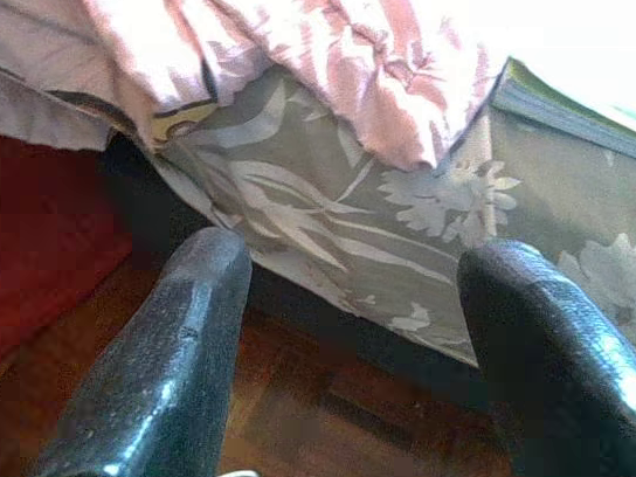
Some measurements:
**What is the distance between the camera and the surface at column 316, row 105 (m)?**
0.327 m

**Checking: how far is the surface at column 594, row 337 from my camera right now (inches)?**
2.5 in

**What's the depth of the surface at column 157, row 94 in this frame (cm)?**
29.5 cm

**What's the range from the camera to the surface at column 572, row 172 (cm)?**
31.0 cm

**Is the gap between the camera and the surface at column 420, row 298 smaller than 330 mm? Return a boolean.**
false

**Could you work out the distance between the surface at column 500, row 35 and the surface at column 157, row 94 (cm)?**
23.0 cm

